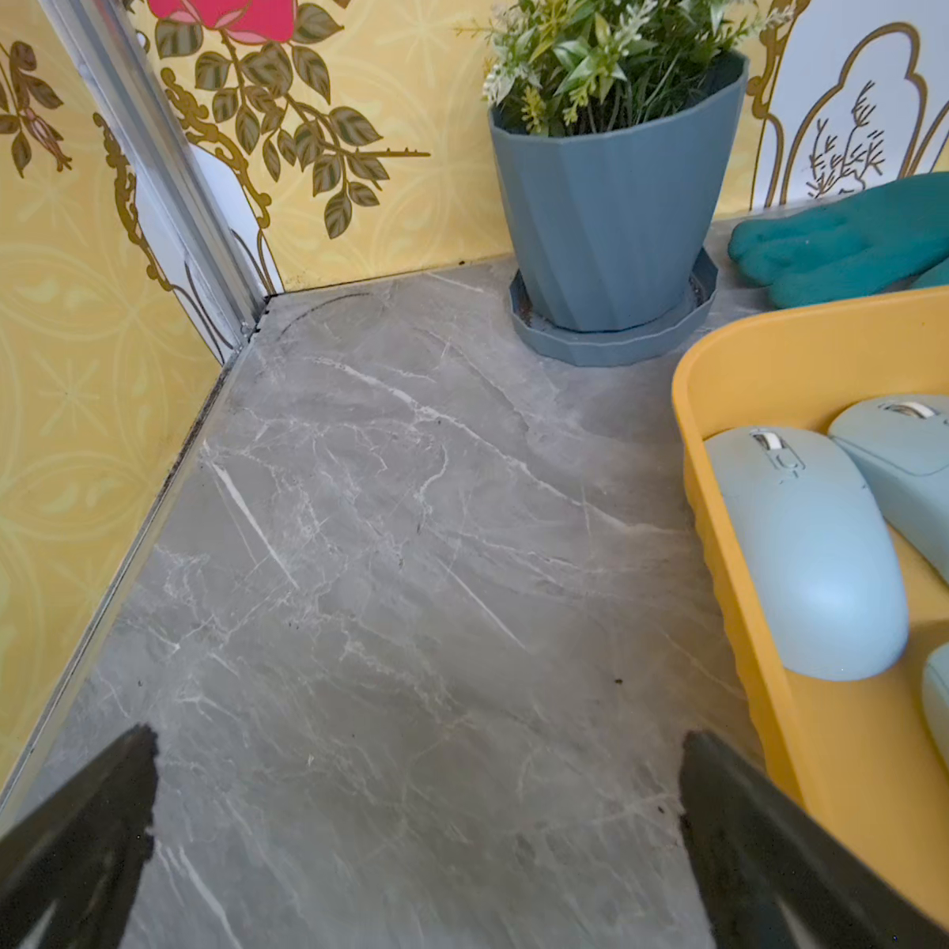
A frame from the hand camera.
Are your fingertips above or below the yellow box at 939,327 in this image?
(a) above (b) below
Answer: b
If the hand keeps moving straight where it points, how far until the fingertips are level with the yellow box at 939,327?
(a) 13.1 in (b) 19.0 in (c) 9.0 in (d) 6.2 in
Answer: d
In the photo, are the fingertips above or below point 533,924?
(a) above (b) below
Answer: a
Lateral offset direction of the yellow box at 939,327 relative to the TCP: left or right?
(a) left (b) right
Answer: b
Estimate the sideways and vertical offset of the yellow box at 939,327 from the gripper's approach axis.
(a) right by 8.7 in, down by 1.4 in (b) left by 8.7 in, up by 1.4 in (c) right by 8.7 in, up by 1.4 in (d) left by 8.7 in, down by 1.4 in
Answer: c
